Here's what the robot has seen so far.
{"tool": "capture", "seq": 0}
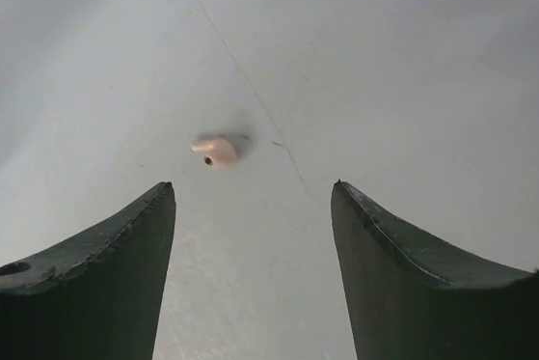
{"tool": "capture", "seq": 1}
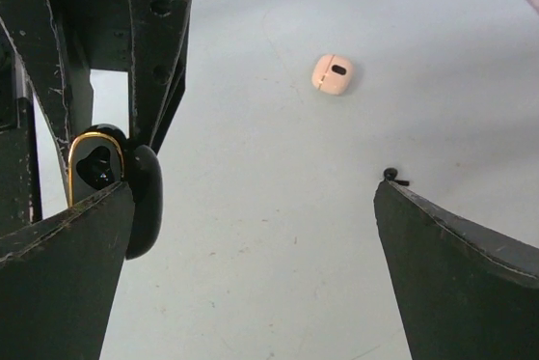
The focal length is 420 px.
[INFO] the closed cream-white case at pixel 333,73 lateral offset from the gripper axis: 94 millimeters to the right
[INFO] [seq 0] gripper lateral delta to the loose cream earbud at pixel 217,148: 21 millimeters to the left
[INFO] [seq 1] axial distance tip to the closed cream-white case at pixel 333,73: 300 millimeters
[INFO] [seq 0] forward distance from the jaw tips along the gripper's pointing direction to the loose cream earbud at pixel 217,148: 65 millimeters
